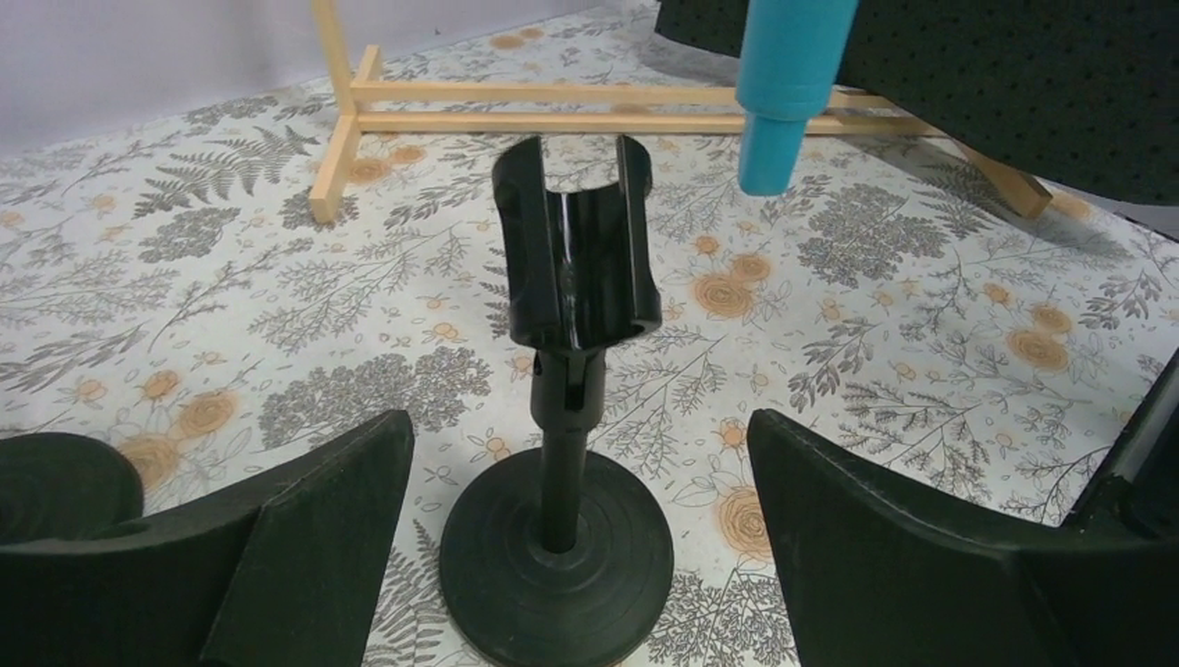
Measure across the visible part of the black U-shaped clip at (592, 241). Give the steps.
True size ≈ 3.6 cm
Edge pixels: (505, 247), (645, 238)
Apparent size = √((645 − 505)² + (247 − 238)²) = 140 px
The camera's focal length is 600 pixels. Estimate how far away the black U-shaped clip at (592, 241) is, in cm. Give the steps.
Depth = focal length × true size ÷ apparent size = 600 × 3.6 ÷ 140 = 15.4 cm
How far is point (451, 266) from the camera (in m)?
0.430
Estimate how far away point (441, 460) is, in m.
0.325
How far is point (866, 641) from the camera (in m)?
0.088
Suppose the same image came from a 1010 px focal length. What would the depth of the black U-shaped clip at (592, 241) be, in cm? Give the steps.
Depth = focal length × true size ÷ apparent size = 1010 × 3.6 ÷ 140 = 26.0 cm
